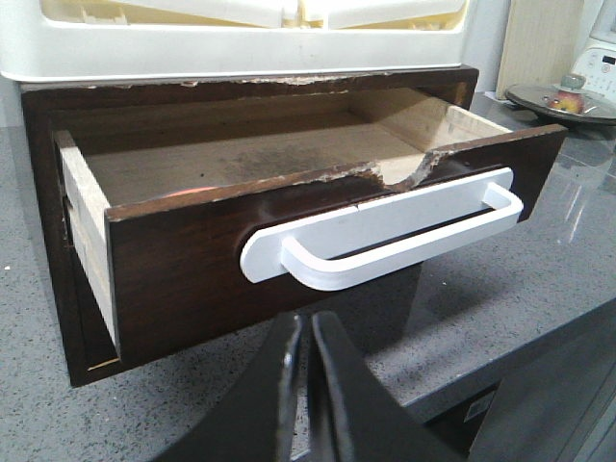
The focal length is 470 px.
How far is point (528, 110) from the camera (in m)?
1.08
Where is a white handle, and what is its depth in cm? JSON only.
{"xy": [364, 223], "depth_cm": 25.2}
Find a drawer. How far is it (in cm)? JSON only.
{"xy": [174, 187], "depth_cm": 33.1}
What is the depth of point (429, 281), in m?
0.48
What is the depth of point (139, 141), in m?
0.38
